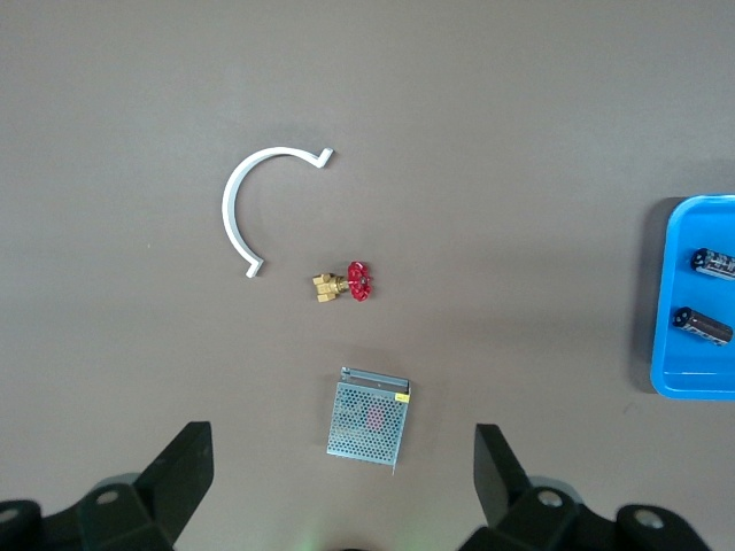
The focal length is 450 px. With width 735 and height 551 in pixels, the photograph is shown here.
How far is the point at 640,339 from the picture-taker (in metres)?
0.599

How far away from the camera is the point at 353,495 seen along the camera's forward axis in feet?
2.205

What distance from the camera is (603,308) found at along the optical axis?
23.38 inches

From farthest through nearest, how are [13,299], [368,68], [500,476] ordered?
[13,299] → [368,68] → [500,476]

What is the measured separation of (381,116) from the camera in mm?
567

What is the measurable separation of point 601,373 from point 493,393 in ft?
0.491

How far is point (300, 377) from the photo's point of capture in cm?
64.3

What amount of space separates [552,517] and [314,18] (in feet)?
1.970

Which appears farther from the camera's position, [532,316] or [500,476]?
[532,316]

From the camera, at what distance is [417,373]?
0.629 metres

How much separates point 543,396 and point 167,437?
562 millimetres

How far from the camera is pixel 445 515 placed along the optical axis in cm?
66.8

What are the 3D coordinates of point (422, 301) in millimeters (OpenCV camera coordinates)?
(69, 29, 609)

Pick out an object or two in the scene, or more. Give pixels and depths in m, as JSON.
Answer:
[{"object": "tray", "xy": [689, 378], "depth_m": 0.593}]

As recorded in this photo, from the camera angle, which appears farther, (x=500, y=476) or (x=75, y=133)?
(x=75, y=133)

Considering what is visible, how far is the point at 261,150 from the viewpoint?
58.6 centimetres

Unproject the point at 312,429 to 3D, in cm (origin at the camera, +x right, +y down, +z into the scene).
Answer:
(-8.6, 22.1, 65.7)

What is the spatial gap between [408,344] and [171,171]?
15.75 inches
